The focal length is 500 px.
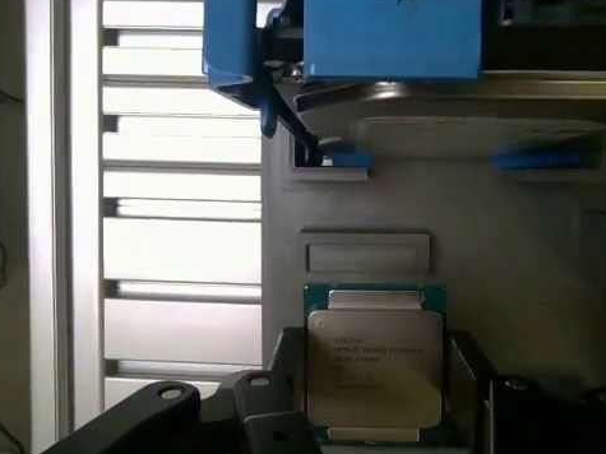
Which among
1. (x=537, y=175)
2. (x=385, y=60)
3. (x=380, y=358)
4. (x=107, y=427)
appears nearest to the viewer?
(x=385, y=60)

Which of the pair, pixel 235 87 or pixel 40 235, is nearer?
pixel 235 87

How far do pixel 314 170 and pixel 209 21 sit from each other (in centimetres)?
12.6

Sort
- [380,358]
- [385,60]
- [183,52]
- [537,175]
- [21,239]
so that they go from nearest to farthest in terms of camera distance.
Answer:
1. [385,60]
2. [380,358]
3. [537,175]
4. [183,52]
5. [21,239]

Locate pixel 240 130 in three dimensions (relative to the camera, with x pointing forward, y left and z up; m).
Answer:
(0.236, 0.029, 0.045)

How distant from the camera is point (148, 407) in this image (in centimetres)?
9.9

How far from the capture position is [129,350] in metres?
0.253

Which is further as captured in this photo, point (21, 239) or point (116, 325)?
point (21, 239)

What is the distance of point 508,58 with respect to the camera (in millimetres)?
77

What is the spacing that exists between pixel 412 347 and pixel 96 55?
0.646ft

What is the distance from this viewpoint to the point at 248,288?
0.801 feet

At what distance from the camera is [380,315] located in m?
0.145

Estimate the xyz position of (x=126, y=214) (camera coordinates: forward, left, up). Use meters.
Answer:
(0.248, 0.085, 0.006)

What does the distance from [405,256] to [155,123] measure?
0.435 ft

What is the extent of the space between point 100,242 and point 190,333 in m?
0.062

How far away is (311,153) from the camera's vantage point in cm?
20.4

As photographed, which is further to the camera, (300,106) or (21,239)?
(21,239)

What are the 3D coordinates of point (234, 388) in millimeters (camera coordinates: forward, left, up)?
(112, 15, -35)

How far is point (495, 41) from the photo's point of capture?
0.251ft

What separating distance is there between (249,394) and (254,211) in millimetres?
140

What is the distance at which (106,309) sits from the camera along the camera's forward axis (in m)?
0.252

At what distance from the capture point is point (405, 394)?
0.474 feet

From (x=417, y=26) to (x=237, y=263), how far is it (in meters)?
0.185
